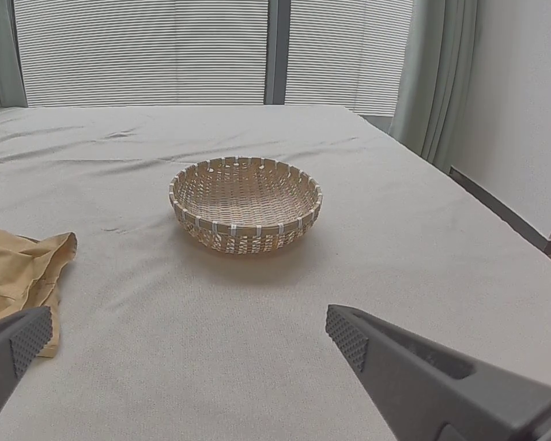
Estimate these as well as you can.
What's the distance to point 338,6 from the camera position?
126.6 cm.
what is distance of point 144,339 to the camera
35.0 cm.
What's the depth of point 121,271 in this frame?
43.0 cm.
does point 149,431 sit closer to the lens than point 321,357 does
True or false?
True.
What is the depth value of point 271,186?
66.0 cm.
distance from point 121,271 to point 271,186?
36.2 cm.
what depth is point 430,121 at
159.0 cm.
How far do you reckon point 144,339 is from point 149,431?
11.7 cm.
